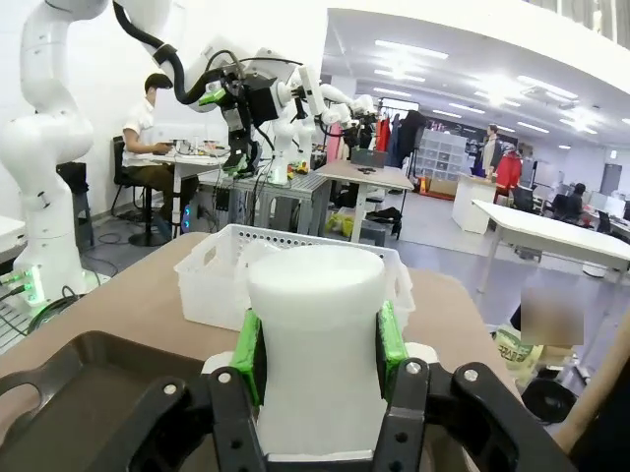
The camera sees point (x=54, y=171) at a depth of 0.553 metres.
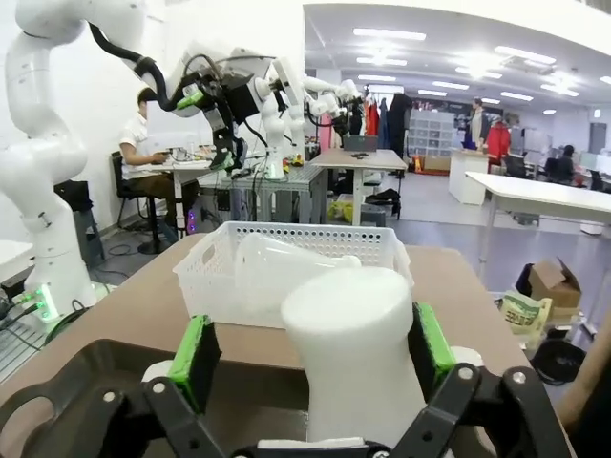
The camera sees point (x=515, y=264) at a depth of 2.760 metres.
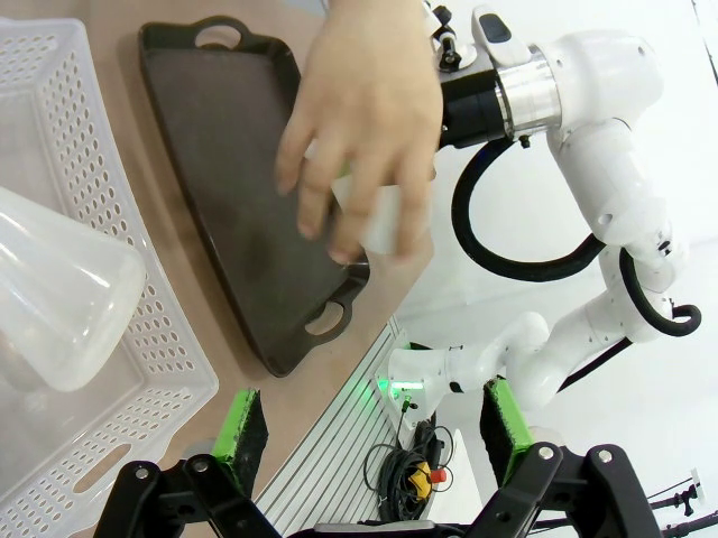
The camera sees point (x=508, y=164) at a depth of 1.533 metres.
